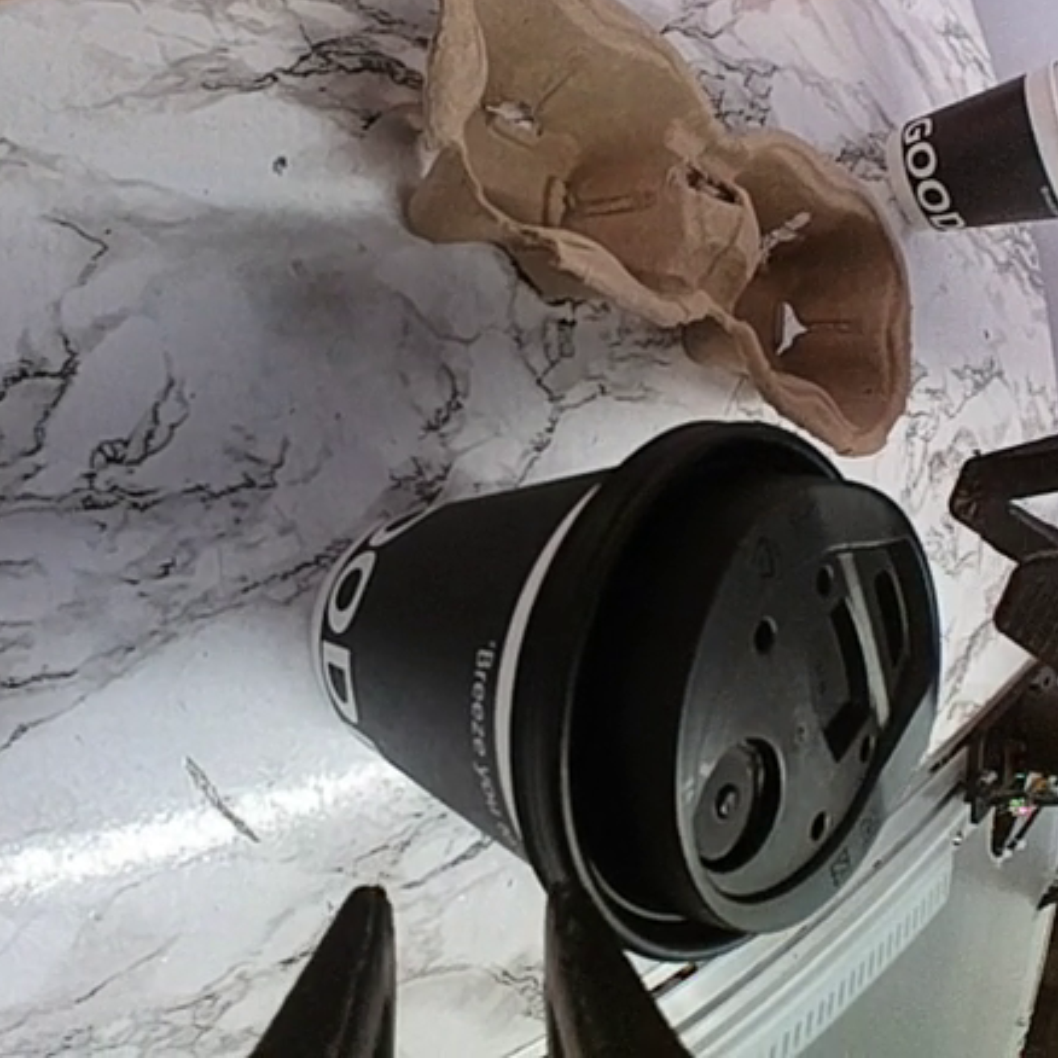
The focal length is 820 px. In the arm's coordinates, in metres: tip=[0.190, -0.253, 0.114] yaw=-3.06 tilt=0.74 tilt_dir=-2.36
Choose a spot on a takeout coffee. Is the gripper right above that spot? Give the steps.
Takeout coffee: pixel (641, 699)
Spot straight below the gripper: (212, 732)
Gap right in the picture ≈ 0.020 m
Gap up in the picture ≈ 0.027 m
Picture right, in the arm's axes = (cos(yaw), sin(yaw)) = (cos(-3.06), sin(-3.06)) = (-0.997, -0.082)
Picture up, in the arm's axes = (-sin(yaw), cos(yaw)) = (0.082, -0.997)
Move = gap right × picture right + gap up × picture up = 0.020 × (-0.997, -0.082) + 0.027 × (0.082, -0.997) = (-0.018, -0.029) m
New position = tip + move = (0.190, -0.253) + (-0.018, -0.029) = (0.172, -0.282) m
Distance to move = √((-0.018)² + (-0.029)²) = 0.034 m
Lined up (within 0.02 m)? 0.034 ≥ 0.02, so no
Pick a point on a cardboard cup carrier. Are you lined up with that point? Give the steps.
Cardboard cup carrier: pixel (641, 189)
Spot straight below the gripper: (212, 732)
Gap right in the picture ≈ 0.118 m
Gap up in the picture ≈ 0.145 m
Picture right, in the arm's axes = (cos(yaw), sin(yaw)) = (cos(-3.06), sin(-3.06)) = (-0.997, -0.082)
Picture up, in the arm's axes = (-sin(yaw), cos(yaw)) = (0.082, -0.997)
Move = gap right × picture right + gap up × picture up = 0.118 × (-0.997, -0.082) + 0.145 × (0.082, -0.997) = (-0.106, -0.154) m
New position = tip + move = (0.190, -0.253) + (-0.106, -0.154) = (0.084, -0.407) m
Distance to move = √((-0.106)² + (-0.154)²) = 0.187 m
Lined up (within 0.02 m)? 0.187 ≥ 0.02, so no
